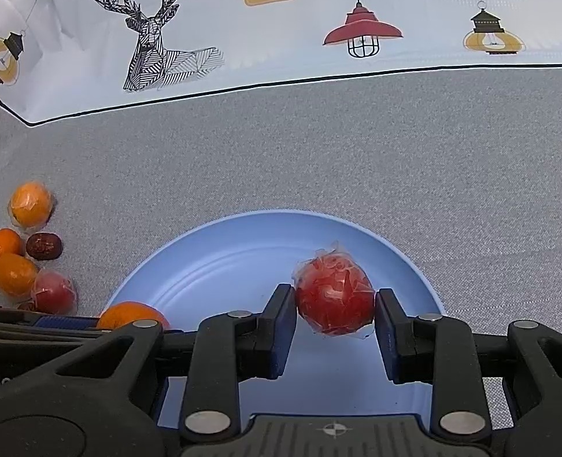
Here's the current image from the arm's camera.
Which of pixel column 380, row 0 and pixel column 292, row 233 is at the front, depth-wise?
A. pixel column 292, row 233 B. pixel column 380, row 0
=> A
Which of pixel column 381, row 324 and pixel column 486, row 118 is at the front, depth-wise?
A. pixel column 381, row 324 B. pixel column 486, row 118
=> A
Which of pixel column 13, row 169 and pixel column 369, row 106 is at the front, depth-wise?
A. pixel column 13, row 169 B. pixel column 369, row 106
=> B
